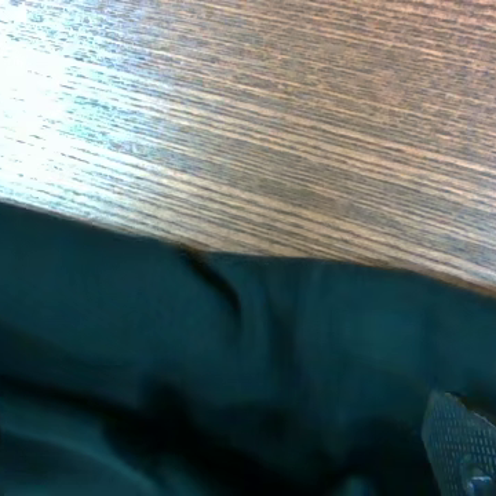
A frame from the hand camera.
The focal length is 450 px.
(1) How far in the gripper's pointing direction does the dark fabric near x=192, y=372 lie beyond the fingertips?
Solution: 1.6 in.
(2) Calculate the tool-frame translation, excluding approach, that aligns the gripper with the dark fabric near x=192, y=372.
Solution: Left by 0.4 in; down by 1.0 in.
